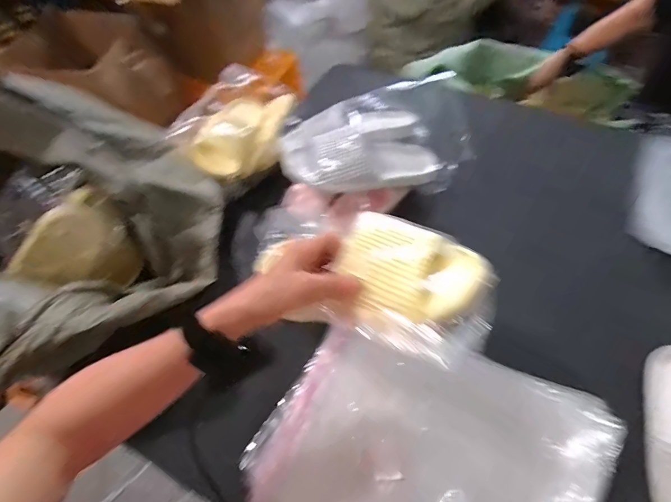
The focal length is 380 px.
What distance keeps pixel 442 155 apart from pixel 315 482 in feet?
1.917

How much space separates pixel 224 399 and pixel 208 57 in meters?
1.351

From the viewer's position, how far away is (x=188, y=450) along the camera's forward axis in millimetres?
514

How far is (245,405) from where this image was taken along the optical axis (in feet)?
1.805

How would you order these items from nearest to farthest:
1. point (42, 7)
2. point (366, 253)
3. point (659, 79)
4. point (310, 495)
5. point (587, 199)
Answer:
point (366, 253) < point (310, 495) < point (587, 199) < point (659, 79) < point (42, 7)

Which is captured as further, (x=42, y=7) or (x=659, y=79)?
(x=42, y=7)

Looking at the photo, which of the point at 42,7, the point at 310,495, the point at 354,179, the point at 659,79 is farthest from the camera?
the point at 42,7

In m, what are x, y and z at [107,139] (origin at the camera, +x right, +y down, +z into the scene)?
(-0.341, -0.168, 0.564)

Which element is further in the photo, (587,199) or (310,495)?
(587,199)

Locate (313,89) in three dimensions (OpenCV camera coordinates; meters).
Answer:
(-0.062, -0.466, 1.087)

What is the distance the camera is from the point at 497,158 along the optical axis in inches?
28.68

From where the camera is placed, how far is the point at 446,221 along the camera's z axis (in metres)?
0.714

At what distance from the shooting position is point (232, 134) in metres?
0.693

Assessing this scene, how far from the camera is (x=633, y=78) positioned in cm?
113.4

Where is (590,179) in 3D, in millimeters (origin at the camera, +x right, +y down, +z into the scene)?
(491, -139, 723)

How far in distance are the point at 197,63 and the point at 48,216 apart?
115.5cm

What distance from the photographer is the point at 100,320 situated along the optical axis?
1.446 ft

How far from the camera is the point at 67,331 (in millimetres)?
427

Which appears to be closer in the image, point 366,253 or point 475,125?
point 366,253

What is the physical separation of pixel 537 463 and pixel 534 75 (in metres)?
1.207

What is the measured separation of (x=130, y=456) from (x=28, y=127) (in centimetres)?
108.9

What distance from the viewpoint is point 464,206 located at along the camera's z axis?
71.8cm

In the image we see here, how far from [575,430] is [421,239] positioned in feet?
1.108
